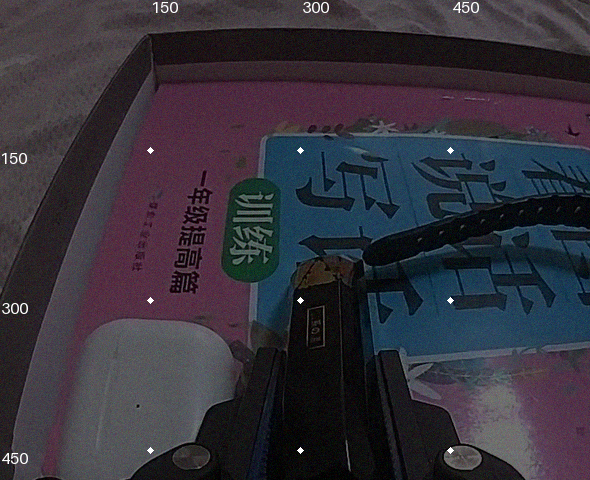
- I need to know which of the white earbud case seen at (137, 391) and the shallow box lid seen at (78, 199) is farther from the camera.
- the shallow box lid
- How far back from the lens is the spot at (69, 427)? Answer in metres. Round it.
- around 0.10m
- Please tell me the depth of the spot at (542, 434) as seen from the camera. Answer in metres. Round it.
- around 0.12m
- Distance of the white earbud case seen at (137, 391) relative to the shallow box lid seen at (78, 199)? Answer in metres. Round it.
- around 0.08m
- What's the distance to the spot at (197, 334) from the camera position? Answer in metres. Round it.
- around 0.13m
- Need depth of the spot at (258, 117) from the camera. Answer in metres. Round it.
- around 0.22m
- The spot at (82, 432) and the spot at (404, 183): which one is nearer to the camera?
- the spot at (82, 432)
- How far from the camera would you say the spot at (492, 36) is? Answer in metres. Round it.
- around 0.33m
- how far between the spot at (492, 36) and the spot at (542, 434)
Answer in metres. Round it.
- around 0.31m
